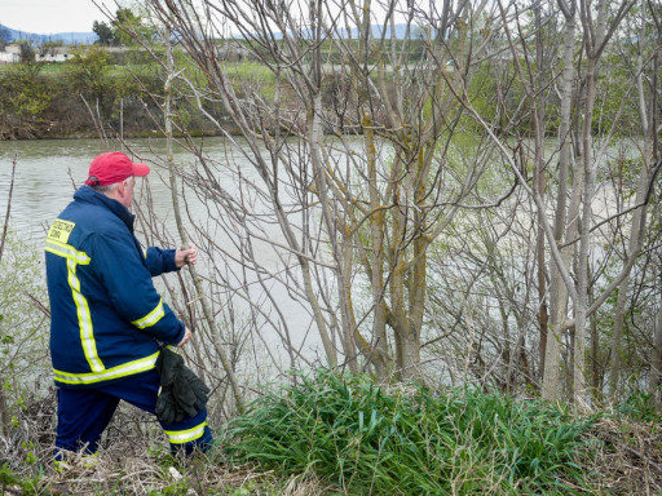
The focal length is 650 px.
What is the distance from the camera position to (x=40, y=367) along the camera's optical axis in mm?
9854

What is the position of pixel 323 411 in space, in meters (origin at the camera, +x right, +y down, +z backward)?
(-0.04, 0.79, -3.14)

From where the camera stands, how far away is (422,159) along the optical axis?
484cm

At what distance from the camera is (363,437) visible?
3004 millimetres

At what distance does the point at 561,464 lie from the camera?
3005 mm

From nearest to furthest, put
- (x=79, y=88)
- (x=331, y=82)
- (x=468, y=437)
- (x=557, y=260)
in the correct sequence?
(x=468, y=437)
(x=557, y=260)
(x=331, y=82)
(x=79, y=88)

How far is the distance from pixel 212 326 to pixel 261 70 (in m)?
2.82

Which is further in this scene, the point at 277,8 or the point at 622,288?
the point at 622,288

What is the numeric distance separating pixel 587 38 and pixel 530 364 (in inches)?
289

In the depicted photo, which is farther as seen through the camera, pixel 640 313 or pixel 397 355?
pixel 640 313

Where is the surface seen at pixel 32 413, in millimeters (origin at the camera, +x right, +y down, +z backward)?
(-2499, 1394, -5282)

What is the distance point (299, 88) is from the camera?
377 cm

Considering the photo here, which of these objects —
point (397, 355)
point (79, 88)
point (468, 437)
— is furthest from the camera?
point (79, 88)

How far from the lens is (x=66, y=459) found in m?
3.00

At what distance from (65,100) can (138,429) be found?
28514mm

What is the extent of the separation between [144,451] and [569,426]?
6.80 ft

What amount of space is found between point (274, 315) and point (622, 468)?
8.67 metres

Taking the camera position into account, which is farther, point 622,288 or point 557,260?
point 622,288

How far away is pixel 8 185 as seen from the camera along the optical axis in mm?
16162

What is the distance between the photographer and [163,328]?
123 inches

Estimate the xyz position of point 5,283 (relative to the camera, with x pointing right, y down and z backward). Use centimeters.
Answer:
(-549, 60, -1061)

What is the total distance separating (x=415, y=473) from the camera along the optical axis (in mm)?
2818

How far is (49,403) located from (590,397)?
407 cm
